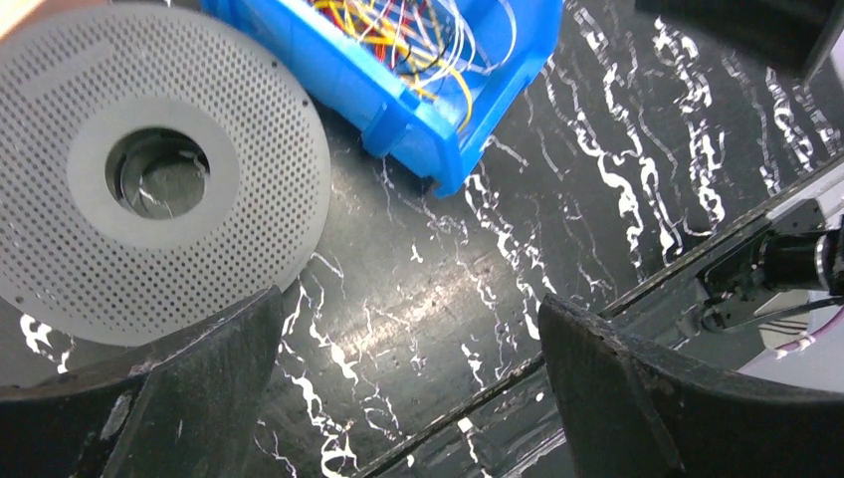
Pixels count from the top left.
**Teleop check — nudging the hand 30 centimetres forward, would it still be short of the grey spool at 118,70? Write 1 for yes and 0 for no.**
0

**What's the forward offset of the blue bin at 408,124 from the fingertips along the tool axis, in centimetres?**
about 13.8 centimetres

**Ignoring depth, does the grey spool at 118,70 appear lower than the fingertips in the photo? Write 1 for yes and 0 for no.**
0

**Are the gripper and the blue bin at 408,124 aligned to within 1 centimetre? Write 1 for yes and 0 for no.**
0

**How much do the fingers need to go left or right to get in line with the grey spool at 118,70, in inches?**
6.5 inches to the left

